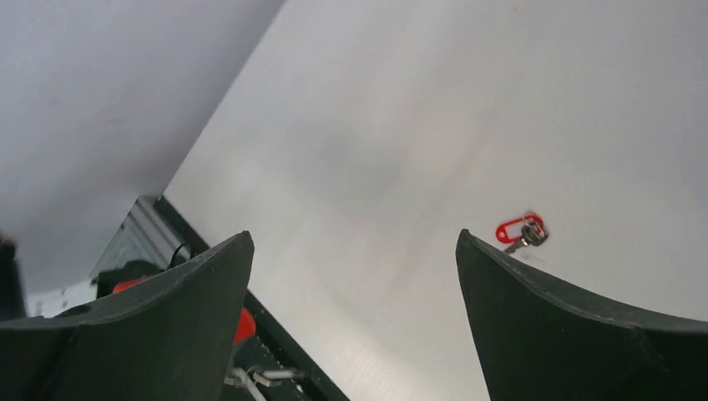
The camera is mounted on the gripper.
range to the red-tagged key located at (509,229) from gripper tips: 29.3 cm
